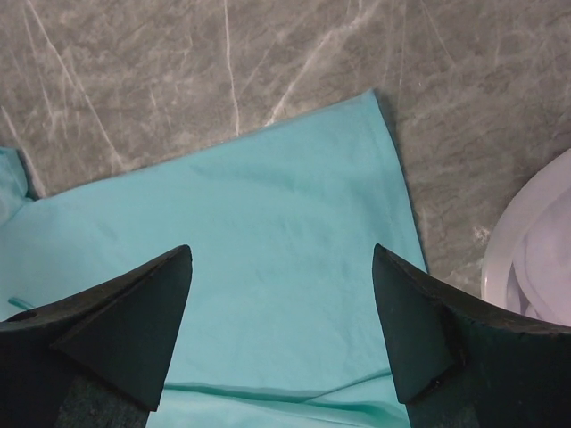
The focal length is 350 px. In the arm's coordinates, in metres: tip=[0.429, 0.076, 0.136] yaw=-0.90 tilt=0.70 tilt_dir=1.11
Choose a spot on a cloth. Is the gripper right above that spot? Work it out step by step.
Cloth: pixel (282, 209)
Where the gripper would land: (343, 198)
Offset right in the picture ≈ -0.048 m
Offset up in the picture ≈ -0.013 m
Picture right, in the arm's axes = (cos(yaw), sin(yaw)) = (cos(-0.90), sin(-0.90)) = (0.622, -0.783)
Picture up, in the arm's axes = (-sin(yaw), cos(yaw)) = (0.783, 0.622)
Move = offset right · picture right + offset up · picture up = -0.048 · (0.622, -0.783) + (-0.013) · (0.783, 0.622) = (-0.040, 0.029) m
New position = tip + move = (0.429, 0.076) + (-0.040, 0.029) = (0.389, 0.105) m
Distance to move = √((-0.040)² + 0.029²) = 0.049 m
Lined up (within 0.02 m)? 0.049 ≥ 0.02, so no
